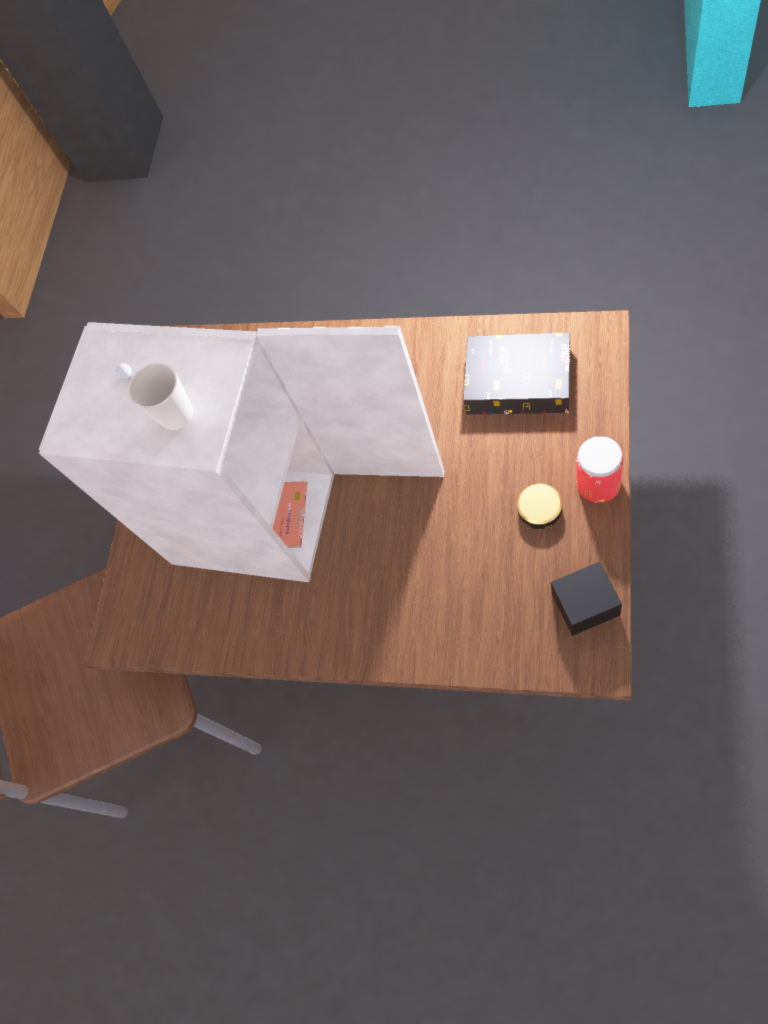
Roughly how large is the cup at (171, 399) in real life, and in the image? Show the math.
Actual size ≈ 9.9 cm
Edge pixels: (136, 373), (191, 414)
Size in pixels = √((191 − 136)² + (414 − 373)²) = 69 px
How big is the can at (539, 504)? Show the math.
Actual size ≈ 8.8 cm
Edge pixels: (539, 484), (539, 528)
Size in pixels = 528 − 484 = 44 px
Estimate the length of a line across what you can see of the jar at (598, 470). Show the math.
Actual size ≈ 7.8 cm
Edge pixels: (577, 470), (621, 470)
Size in pixels = 621 − 577 = 44 px
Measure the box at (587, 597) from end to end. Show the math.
Actual size ≈ 10.3 cm
Edge pixels: (559, 609), (613, 587)
Size in pixels = √((613 − 559)² + (609 − 587)²) = 58 px
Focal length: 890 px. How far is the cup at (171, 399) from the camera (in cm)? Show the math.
Distance from the camera = focal length × actual size / size in pixels = 890 × 9.9 / 69 = 127.7 cm
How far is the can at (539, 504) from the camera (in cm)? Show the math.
Distance from the camera = focal length × actual size / size in pixels = 890 × 8.8 / 44 = 178.0 cm
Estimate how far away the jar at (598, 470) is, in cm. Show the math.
Distance from the camera = focal length × actual size / size in pixels = 890 × 7.8 / 44 = 157.8 cm
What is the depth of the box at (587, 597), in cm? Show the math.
Distance from the camera = focal length × actual size / size in pixels = 890 × 10.3 / 58 = 158.1 cm
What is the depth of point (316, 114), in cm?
315.1
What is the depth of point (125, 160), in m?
3.118
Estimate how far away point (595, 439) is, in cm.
163.5
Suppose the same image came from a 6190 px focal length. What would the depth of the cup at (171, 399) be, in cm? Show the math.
Distance from the camera = focal length × actual size / size in pixels = 6190 × 9.9 / 69 = 888.1 cm
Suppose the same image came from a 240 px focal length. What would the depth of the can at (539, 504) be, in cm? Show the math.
Distance from the camera = focal length × actual size / size in pixels = 240 × 8.8 / 44 = 48.0 cm
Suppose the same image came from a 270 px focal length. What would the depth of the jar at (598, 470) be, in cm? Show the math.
Distance from the camera = focal length × actual size / size in pixels = 270 × 7.8 / 44 = 47.9 cm
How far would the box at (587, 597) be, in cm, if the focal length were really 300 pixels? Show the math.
Distance from the camera = focal length × actual size / size in pixels = 300 × 10.3 / 58 = 53.3 cm
